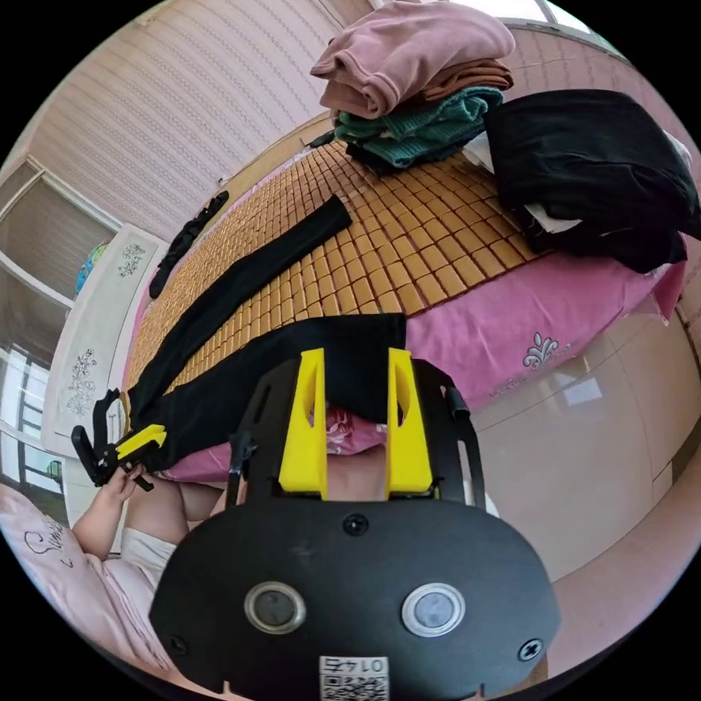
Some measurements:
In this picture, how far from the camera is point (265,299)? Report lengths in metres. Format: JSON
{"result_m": 0.313}
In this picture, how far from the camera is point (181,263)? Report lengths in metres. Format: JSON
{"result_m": 0.790}
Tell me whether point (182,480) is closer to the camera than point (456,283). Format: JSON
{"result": false}
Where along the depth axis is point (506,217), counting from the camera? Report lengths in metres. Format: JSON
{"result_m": 0.175}
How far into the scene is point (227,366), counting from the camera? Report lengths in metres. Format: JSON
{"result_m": 0.291}
